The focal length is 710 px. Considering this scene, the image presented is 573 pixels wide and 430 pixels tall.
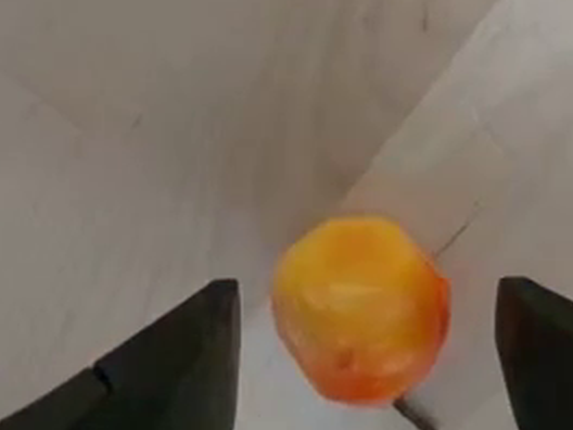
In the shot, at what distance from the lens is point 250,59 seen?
0.128m

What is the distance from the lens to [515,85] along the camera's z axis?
12.4cm

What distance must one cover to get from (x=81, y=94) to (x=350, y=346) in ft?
0.226

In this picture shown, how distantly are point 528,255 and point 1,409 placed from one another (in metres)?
0.112

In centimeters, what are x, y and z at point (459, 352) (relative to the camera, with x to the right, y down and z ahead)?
(3.3, 2.6, 13.6)

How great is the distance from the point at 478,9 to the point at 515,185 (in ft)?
0.106

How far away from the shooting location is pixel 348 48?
12.6 centimetres

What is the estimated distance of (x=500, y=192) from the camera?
0.128 metres

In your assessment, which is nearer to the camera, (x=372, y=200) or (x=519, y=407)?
(x=519, y=407)

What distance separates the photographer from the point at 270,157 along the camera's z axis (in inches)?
5.18

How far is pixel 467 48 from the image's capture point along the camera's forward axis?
12.3cm

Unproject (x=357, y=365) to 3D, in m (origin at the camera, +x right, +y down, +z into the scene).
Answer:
(0.011, 0.024, 0.114)

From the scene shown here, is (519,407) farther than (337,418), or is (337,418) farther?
(337,418)

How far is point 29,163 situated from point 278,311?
2.28 inches

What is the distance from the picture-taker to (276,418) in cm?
14.3

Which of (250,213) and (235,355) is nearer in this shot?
(235,355)

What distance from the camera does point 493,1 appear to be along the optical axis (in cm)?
12.1

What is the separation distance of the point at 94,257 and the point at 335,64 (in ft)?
0.198

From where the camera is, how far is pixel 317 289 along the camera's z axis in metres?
0.116

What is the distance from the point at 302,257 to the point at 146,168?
3.6 cm

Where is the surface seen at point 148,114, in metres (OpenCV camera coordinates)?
(-0.026, -0.019, 0.133)
